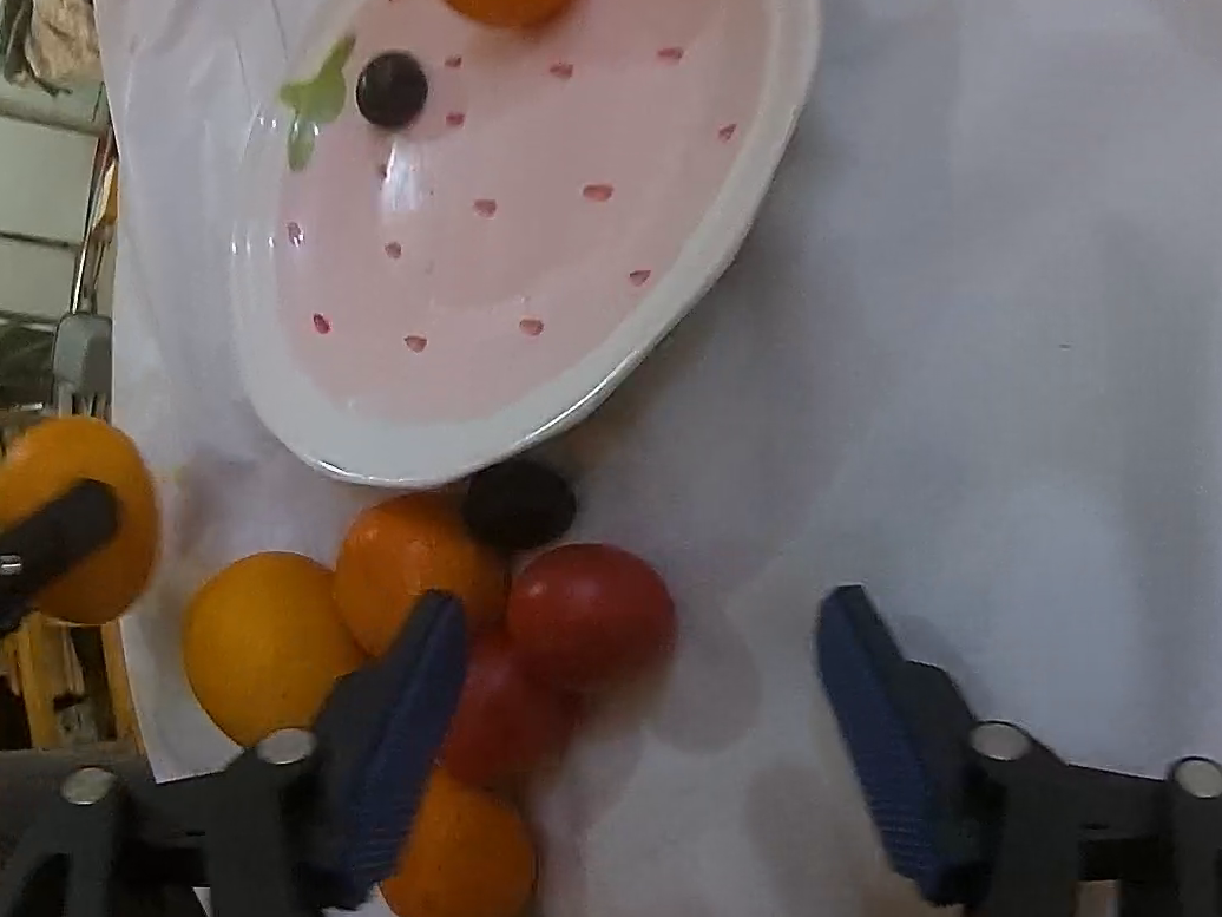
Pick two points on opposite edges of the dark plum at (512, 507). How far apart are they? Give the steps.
Physical size ≈ 2.6 cm
Edge pixels: (465, 525), (572, 486)
Size in pixels = √((572 - 465)² + (525 - 486)²) = 114 px
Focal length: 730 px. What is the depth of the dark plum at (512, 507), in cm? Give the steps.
Depth = focal length × physical size / size in pixels = 730 × 2.6 / 114 = 16.6 cm
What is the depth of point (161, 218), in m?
0.254
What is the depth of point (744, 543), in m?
0.137
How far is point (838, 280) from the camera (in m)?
0.131
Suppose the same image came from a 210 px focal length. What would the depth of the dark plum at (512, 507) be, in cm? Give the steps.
Depth = focal length × physical size / size in pixels = 210 × 2.6 / 114 = 4.8 cm
